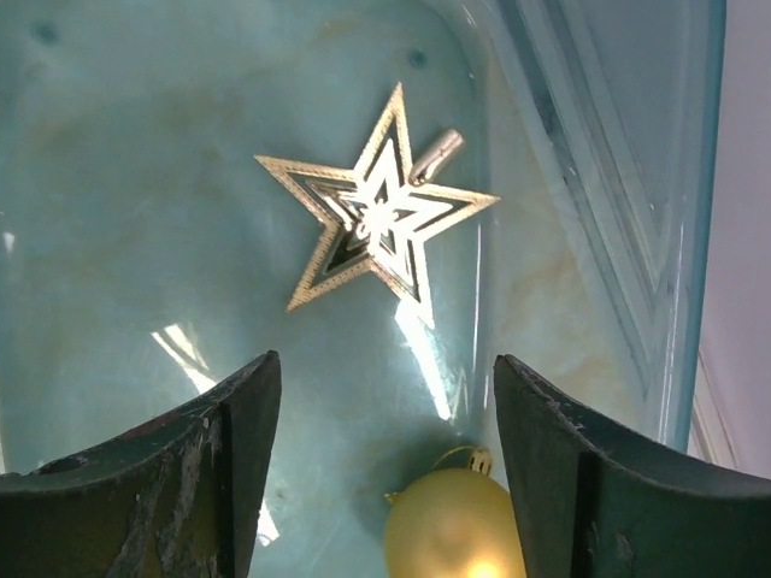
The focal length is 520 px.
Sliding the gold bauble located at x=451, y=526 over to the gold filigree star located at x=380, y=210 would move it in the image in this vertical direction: up.
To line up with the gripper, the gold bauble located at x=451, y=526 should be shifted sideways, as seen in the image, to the left.
